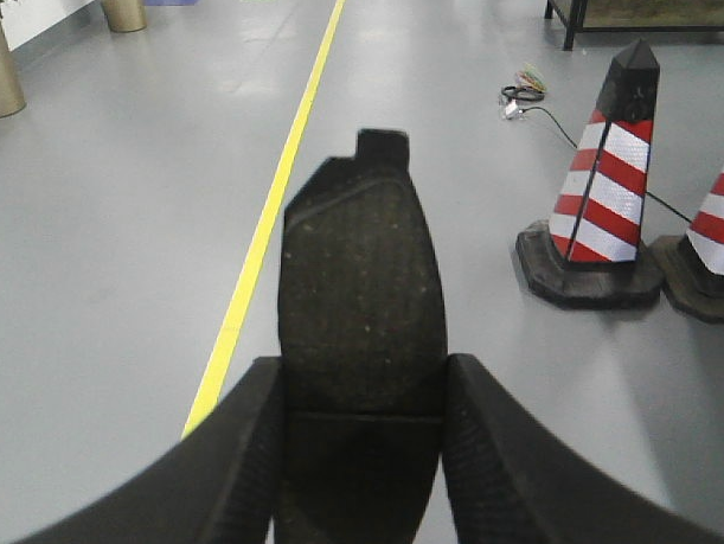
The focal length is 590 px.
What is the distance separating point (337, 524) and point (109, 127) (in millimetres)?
2826

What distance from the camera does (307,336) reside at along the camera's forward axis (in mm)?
122

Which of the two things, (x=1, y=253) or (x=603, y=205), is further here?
(x=1, y=253)

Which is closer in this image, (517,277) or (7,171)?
(517,277)

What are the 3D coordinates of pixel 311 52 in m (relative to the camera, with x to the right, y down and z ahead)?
(-0.291, -1.254, 3.305)

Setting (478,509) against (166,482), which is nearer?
(166,482)

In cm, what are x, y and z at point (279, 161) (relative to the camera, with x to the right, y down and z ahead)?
(-33.0, -44.0, 231.1)

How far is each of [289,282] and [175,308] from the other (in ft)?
5.32

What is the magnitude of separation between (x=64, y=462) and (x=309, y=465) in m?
1.37

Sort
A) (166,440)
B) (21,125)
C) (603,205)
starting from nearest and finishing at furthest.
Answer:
(166,440) < (603,205) < (21,125)

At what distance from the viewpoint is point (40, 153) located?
8.023 feet

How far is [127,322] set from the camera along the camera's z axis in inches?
63.74

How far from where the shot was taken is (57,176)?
229.4 centimetres

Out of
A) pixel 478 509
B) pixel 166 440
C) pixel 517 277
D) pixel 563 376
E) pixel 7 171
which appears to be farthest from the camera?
pixel 7 171

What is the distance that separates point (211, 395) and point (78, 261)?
0.76m

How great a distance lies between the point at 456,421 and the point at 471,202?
1.99 m

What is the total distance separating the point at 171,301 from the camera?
66.18 inches

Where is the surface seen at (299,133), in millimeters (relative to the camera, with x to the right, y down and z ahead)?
(-271, -600, 2504)

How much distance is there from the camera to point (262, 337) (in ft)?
5.10

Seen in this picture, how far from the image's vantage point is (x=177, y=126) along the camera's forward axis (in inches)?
102.47

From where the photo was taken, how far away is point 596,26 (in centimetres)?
312.4

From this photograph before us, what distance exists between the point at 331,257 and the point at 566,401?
1.37m

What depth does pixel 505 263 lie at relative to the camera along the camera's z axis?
1771 mm
